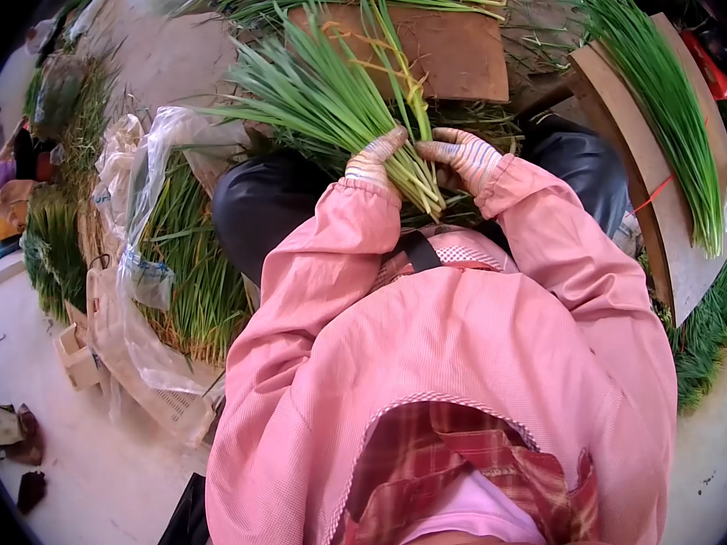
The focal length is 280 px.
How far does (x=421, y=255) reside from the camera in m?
0.324

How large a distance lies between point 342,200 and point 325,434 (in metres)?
0.232

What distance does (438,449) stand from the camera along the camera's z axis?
0.443ft

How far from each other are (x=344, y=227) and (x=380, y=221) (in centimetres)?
3.9

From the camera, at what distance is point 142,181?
0.495 m

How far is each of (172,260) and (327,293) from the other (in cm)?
45.9

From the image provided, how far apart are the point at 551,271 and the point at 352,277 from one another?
22.2 centimetres

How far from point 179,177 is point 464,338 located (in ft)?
2.065

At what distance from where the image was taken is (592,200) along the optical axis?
0.843 feet

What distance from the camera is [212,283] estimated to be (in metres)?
0.540

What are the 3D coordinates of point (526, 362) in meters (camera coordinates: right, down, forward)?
(0.113, 0.063, 0.164)

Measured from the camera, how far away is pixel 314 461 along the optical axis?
0.138 meters

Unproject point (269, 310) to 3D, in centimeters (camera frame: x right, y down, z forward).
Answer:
(-9.9, 4.0, 28.0)

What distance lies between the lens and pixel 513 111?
1.854 ft

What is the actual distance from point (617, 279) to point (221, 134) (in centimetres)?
70.0

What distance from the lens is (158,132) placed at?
0.397 meters

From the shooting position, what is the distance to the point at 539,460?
8.2cm

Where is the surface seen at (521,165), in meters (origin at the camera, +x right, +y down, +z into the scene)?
(0.171, -0.119, 0.255)
